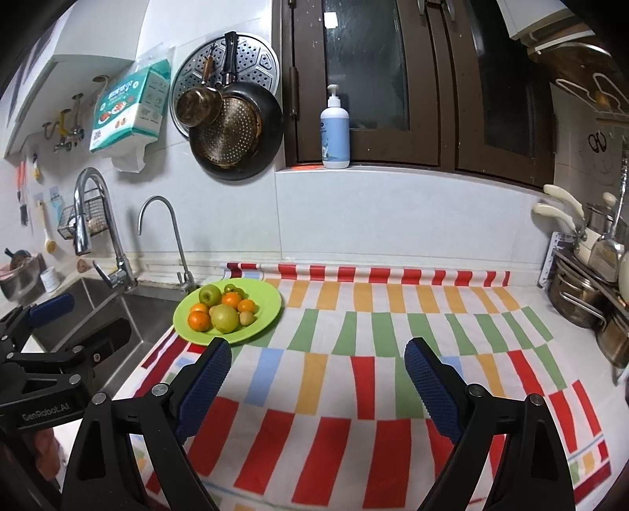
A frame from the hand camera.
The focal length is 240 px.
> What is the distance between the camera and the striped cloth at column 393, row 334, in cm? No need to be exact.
39 cm.
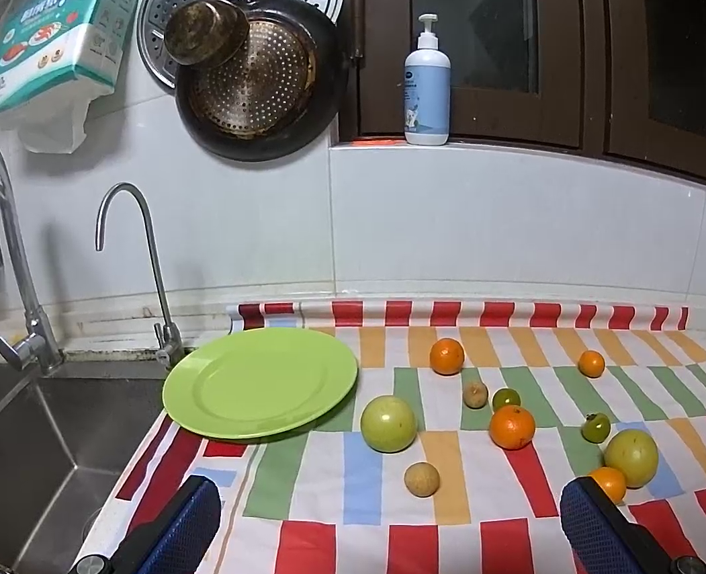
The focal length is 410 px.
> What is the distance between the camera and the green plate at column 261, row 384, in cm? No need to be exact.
45 cm.
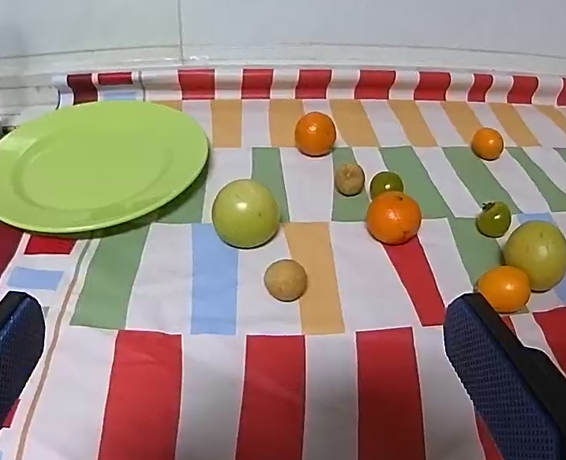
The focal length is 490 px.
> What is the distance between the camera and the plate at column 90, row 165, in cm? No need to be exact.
43 cm.
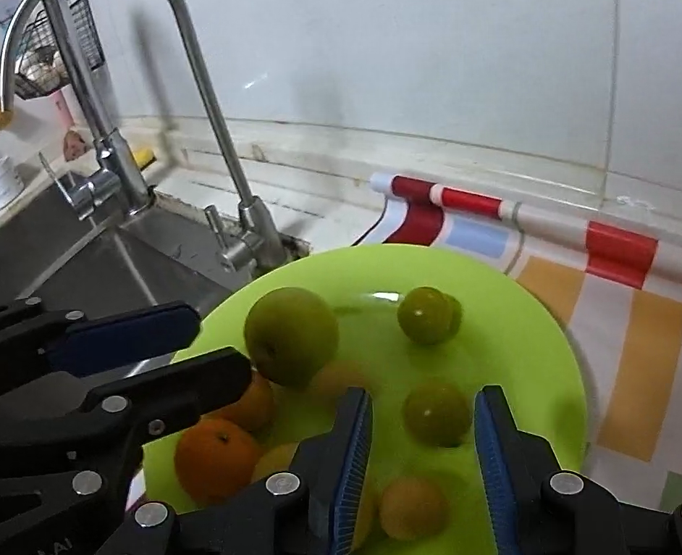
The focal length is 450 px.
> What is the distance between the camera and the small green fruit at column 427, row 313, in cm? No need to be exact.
22 cm.
